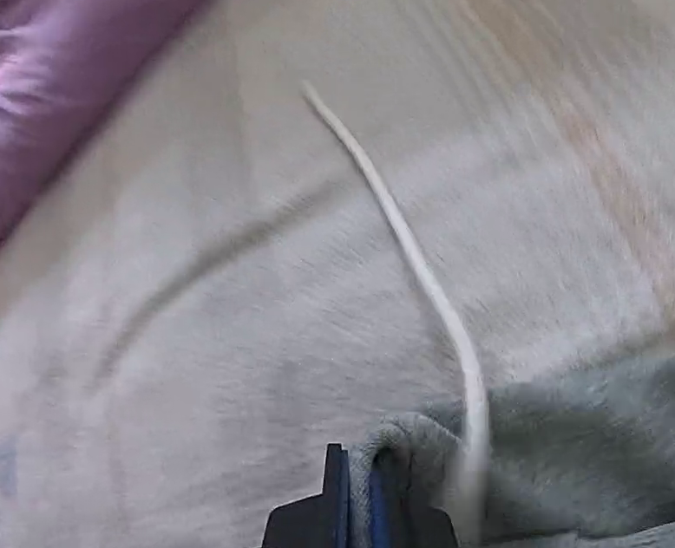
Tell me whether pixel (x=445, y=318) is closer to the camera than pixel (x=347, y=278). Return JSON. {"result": true}
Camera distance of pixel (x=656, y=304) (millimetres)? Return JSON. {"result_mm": 166}
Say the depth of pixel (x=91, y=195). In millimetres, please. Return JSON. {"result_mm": 401}
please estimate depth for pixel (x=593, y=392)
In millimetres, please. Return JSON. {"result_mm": 155}
